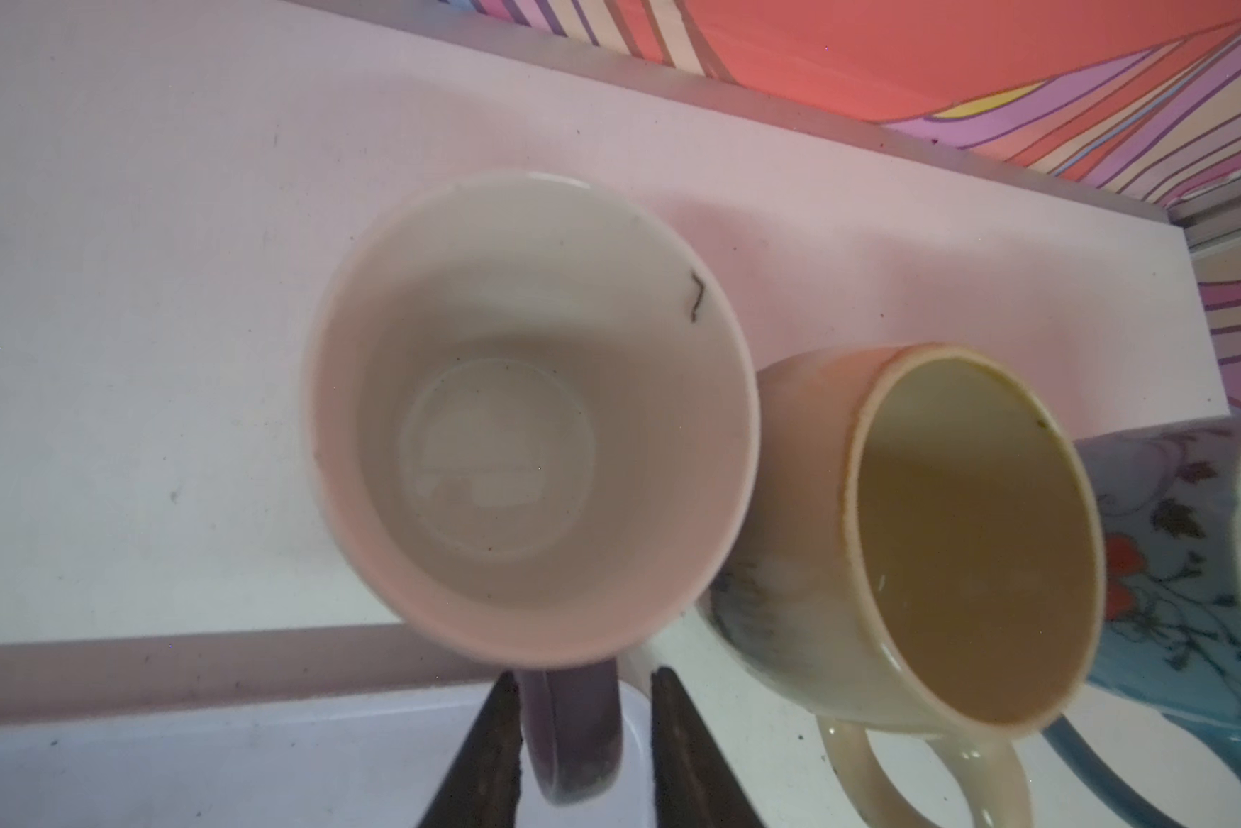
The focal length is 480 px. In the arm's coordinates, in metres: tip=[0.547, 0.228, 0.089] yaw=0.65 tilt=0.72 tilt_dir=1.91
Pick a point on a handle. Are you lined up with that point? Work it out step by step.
Handle: at (574, 745)
Where the gripper would land if lowered vertically: (572, 696)
Error right in the picture ≈ -0.001 m
Error up in the picture ≈ -0.005 m
Picture right, in the arm's axes = (cos(yaw), sin(yaw)) = (cos(0.65), sin(0.65)) = (0.796, 0.605)
Picture up, in the arm's axes = (-sin(yaw), cos(yaw)) = (-0.605, 0.796)
Move = error right · picture right + error up · picture up = -0.001 · (0.796, 0.605) + (-0.005) · (-0.605, 0.796) = (0.002, -0.005) m
Target = tip + move = (0.547, 0.228) + (0.002, -0.005) = (0.549, 0.223) m
Length of the move = √(0.002² + (-0.005)²) = 0.005 m
Lined up (within 0.02 m)? 0.005 < 0.02, so yes
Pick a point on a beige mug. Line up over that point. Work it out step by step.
Beige mug: at (956, 531)
Where the gripper would land if lowered vertically: (572, 696)
Error right in the picture ≈ 0.128 m
Error up in the picture ≈ 0.030 m
Picture right, in the arm's axes = (cos(yaw), sin(yaw)) = (cos(0.65), sin(0.65)) = (0.796, 0.605)
Picture up, in the arm's axes = (-sin(yaw), cos(yaw)) = (-0.605, 0.796)
Move = error right · picture right + error up · picture up = 0.128 · (0.796, 0.605) + 0.030 · (-0.605, 0.796) = (0.084, 0.101) m
Target = tip + move = (0.547, 0.228) + (0.084, 0.101) = (0.631, 0.329) m
Length of the move = √(0.084² + 0.101²) = 0.131 m
Already lined up (within 0.02 m)? 0.131 ≥ 0.02, so no
